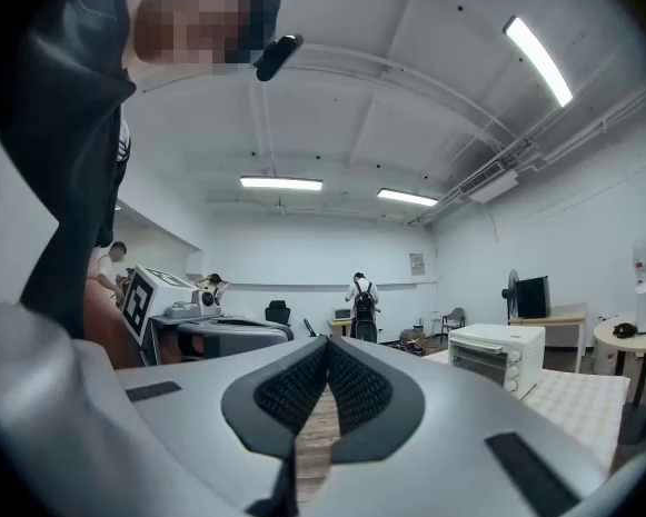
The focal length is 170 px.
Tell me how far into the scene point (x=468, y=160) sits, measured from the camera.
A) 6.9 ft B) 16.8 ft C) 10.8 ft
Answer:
A
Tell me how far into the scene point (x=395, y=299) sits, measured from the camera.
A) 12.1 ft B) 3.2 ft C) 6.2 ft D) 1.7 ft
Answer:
A
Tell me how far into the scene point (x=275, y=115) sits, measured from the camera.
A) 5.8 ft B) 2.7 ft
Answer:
A
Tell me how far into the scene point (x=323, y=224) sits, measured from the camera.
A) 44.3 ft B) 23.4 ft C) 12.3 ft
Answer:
C
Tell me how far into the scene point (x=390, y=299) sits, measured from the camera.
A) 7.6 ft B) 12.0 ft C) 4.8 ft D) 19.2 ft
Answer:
B
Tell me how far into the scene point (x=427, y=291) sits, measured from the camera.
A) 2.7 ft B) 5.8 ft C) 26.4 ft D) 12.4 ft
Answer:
D
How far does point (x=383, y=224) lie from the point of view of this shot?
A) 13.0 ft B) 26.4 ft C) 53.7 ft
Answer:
A
